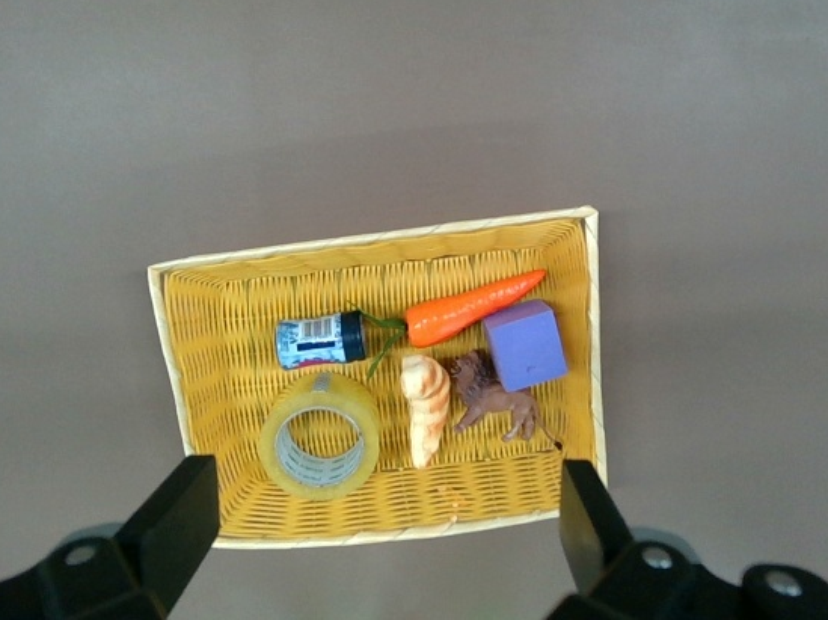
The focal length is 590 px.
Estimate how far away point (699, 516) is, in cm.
62.3
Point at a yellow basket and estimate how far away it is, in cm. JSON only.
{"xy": [220, 303], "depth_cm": 56.2}
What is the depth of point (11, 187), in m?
0.54
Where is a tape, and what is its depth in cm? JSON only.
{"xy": [306, 475], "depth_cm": 56.2}
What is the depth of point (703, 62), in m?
0.54
